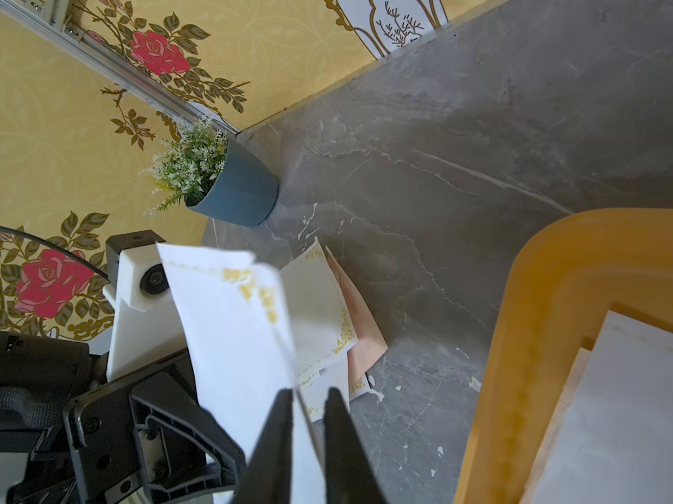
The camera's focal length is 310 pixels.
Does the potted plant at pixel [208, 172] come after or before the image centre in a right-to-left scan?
after
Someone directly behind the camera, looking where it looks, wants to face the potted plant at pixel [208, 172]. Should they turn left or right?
left
